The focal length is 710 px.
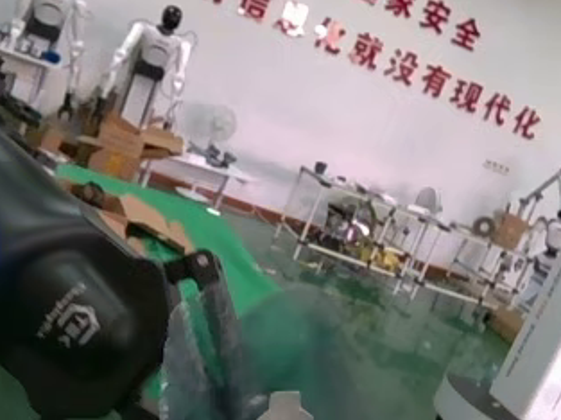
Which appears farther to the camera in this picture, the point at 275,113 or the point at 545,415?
the point at 275,113

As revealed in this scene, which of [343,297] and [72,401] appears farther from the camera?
[343,297]

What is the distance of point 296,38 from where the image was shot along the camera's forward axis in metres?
6.889

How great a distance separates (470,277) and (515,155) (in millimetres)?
1466

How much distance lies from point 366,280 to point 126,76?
2705 mm

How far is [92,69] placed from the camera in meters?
6.438

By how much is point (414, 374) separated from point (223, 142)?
3.436 metres

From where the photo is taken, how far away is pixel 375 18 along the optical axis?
23.156 feet

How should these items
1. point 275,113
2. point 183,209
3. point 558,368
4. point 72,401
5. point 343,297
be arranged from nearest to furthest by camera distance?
point 72,401
point 183,209
point 558,368
point 343,297
point 275,113

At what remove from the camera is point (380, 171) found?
23.898 ft

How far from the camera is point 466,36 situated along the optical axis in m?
7.299

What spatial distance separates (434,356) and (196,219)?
2.852m

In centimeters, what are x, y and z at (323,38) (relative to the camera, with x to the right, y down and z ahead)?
(40.8, -164.9, 693.7)

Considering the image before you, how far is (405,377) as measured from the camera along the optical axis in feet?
13.138

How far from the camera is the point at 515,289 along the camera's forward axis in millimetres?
6886

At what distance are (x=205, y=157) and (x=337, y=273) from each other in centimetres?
179.2

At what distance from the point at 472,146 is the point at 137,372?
7511 millimetres

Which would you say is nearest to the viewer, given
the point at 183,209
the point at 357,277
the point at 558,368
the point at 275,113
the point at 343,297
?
the point at 183,209

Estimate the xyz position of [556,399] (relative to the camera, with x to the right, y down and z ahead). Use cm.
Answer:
(122.9, 84.5, 313.6)

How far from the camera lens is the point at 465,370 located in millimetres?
4662

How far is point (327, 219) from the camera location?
6.582m

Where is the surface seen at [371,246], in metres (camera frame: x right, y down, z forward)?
(0.817, 0.337, 6.382)
